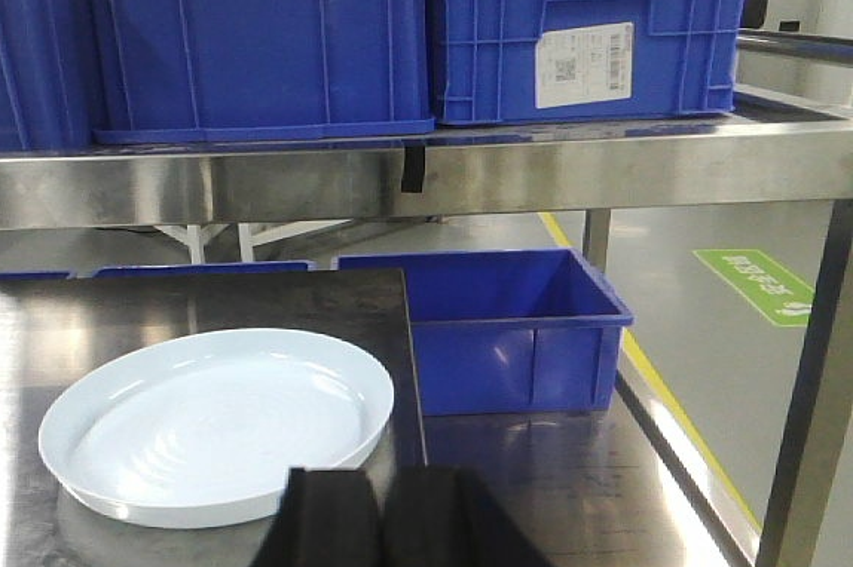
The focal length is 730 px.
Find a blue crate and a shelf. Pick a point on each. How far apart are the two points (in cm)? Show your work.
Blue crate: at (586, 100), depth: about 76.4 cm
Shelf: at (349, 166), depth: about 59.3 cm
Difference in the image plane: about 26.0 cm
Depth difference = 76.4 - 59.3 = 17.1 cm
Straight-line distance = sqrt(difference in the image plane^2 + depth difference^2) = sqrt(26.0^2 + 17.1^2) = 31.1 cm
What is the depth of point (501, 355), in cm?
110.7
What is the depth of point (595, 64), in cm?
75.1
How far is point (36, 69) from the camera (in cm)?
64.6
